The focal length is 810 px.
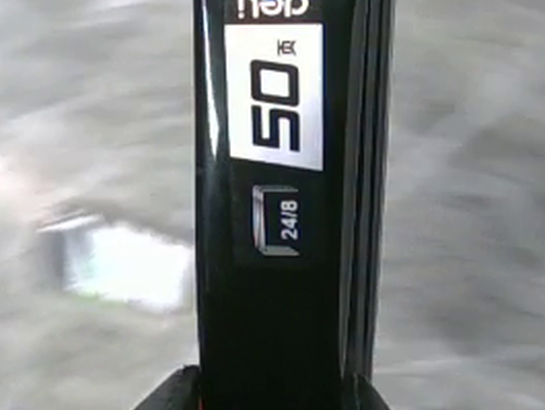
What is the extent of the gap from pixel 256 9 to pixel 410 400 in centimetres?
22.5

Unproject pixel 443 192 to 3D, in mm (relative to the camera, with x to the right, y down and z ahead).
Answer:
(62, -4, 293)

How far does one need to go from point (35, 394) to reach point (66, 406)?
0.013m

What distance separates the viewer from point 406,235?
0.975 ft

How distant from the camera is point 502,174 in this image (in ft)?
0.954

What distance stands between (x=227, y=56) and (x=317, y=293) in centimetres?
3.7

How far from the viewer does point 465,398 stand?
12.07 inches

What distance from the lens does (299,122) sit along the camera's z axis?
118 millimetres

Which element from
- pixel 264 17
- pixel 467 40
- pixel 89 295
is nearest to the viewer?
pixel 264 17

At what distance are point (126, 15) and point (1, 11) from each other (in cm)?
4.4

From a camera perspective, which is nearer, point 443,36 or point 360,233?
point 360,233

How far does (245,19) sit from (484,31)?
187 mm

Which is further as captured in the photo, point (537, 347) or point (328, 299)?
point (537, 347)

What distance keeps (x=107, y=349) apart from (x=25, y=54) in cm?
11.2

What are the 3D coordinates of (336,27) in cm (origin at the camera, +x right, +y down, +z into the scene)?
(0.9, -2.4, 11.5)

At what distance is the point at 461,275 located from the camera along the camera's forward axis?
0.978 feet

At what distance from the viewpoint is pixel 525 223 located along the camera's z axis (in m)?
0.293

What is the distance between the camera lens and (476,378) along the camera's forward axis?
30.5 centimetres

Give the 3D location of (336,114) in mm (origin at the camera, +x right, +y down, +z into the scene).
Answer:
(9, -13, 117)

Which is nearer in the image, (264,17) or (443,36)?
(264,17)

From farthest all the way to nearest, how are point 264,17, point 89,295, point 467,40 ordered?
point 89,295 → point 467,40 → point 264,17

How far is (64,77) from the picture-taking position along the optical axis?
0.295m

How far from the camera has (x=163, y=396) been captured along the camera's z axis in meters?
0.126
